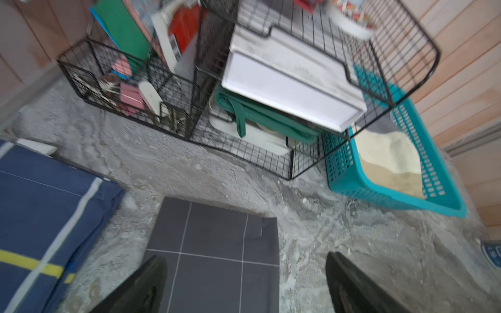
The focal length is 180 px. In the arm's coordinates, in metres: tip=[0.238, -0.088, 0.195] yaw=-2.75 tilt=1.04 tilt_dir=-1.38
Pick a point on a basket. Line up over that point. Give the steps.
Basket: pixel (350, 183)
Going straight down, the gripper lands at: (205, 264)
Offset right in the picture ≈ 0.241 m
Offset up in the picture ≈ 0.121 m
Picture right, in the arm's axes = (cos(yaw), sin(yaw)) = (cos(-2.75), sin(-2.75)) = (-0.924, -0.382)
Picture up, in the arm's axes = (-sin(yaw), cos(yaw)) = (0.382, -0.924)
Move = offset right × picture right + offset up × picture up = 0.241 × (-0.924, -0.382) + 0.121 × (0.382, -0.924) = (-0.176, -0.204) m
New position = tip + move = (0.238, -0.088) + (-0.176, -0.204) = (0.062, -0.292) m
Length of the move = √((-0.176)² + (-0.204)²) = 0.269 m
Already lined up (within 0.02 m)? 0.269 ≥ 0.02, so no
